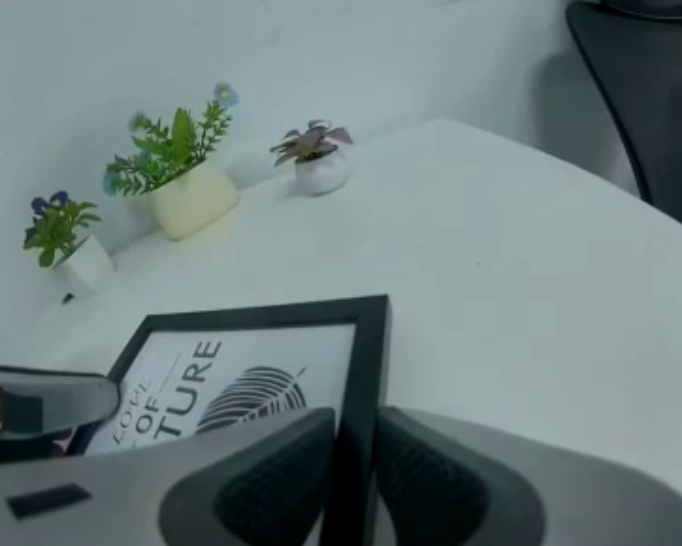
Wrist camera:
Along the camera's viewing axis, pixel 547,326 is 12.2 cm out.
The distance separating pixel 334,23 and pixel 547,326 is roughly 47.7 cm.
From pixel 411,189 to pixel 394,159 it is 10.1 cm.
